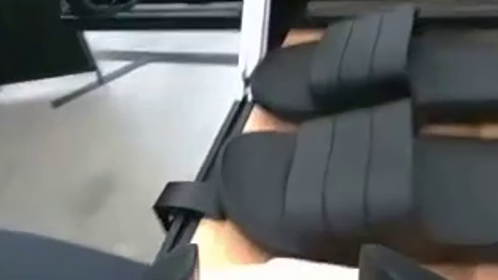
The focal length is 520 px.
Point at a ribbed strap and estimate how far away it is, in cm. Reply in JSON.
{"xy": [361, 53], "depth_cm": 38.6}
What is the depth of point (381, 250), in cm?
10.1
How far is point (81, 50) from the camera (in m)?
2.040
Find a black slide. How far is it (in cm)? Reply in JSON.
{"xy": [474, 75], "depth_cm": 37.7}
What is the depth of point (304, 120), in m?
0.411
